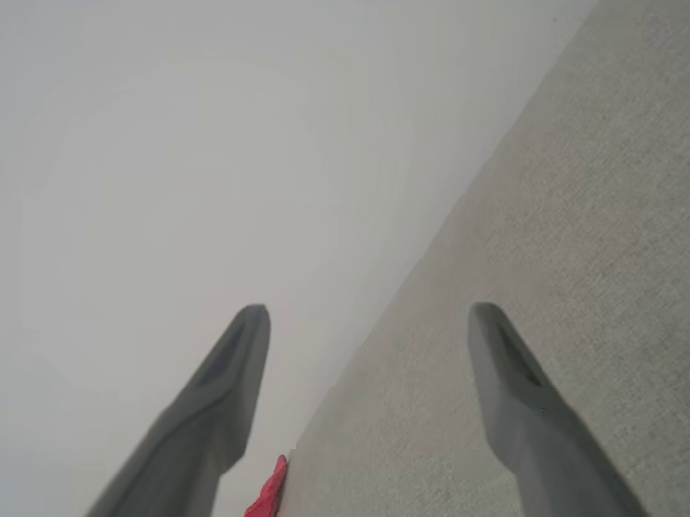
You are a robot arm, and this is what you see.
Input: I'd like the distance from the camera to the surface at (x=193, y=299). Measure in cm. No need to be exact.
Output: 62
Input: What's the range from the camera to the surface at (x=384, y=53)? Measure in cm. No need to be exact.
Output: 47
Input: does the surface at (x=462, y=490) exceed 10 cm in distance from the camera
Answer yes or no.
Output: Yes
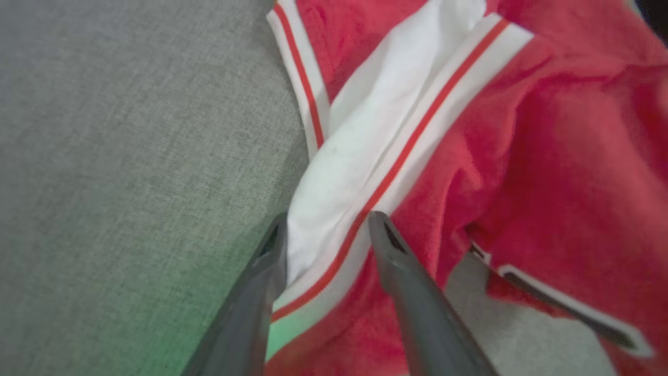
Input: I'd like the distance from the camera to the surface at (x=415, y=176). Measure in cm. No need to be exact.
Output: 11
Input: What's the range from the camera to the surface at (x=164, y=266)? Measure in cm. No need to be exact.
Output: 11
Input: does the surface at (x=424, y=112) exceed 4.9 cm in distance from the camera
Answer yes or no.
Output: Yes
